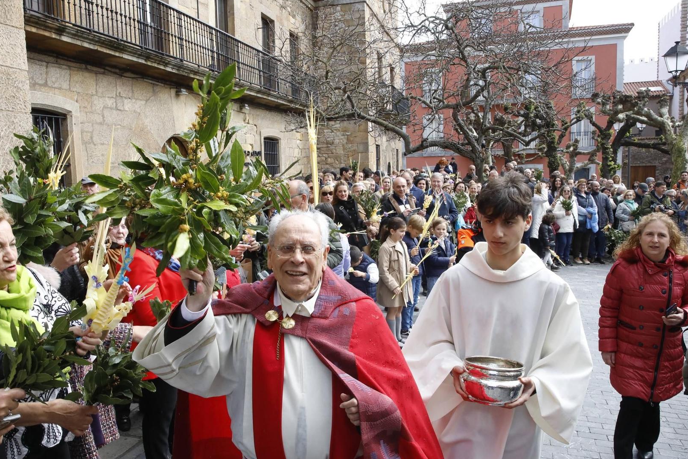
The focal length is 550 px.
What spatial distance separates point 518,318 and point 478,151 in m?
11.0

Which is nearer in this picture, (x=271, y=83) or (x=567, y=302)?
(x=567, y=302)

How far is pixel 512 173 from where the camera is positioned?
2.68 m

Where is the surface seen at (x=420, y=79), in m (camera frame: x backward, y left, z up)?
(-13.31, -1.83, 3.59)

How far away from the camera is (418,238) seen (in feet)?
23.6

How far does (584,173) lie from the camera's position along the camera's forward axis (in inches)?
1263

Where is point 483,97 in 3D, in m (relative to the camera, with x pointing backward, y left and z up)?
(-13.30, -3.33, 3.14)

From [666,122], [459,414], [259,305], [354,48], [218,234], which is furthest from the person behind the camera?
[666,122]

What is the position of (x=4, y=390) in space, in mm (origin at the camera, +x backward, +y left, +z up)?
(-1881, 1189, -566)

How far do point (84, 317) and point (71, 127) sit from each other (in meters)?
7.74

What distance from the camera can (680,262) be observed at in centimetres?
367

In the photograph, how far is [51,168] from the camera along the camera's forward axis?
117 inches

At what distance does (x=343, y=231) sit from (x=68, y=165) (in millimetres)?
4795

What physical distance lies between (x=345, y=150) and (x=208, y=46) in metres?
8.39

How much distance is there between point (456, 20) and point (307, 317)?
11.3 meters

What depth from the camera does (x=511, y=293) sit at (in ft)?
8.37

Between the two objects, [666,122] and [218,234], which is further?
[666,122]

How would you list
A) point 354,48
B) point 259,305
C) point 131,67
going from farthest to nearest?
point 354,48 → point 131,67 → point 259,305

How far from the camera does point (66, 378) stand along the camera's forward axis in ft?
6.85

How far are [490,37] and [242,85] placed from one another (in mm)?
6115

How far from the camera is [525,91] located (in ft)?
49.3

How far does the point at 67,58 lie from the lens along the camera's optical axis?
28.6 ft

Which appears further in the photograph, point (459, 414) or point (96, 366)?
point (459, 414)
